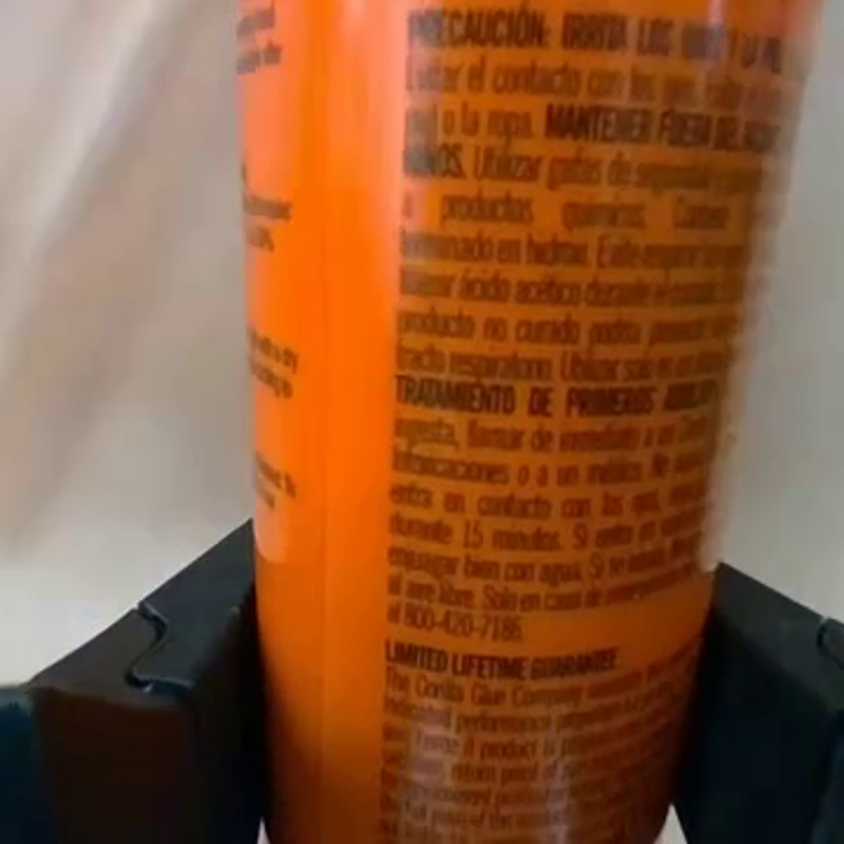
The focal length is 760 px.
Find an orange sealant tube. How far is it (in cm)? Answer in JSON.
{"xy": [516, 153], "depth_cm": 5.2}
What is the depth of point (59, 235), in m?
0.103
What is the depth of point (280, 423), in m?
0.065
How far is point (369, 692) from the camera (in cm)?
6.6
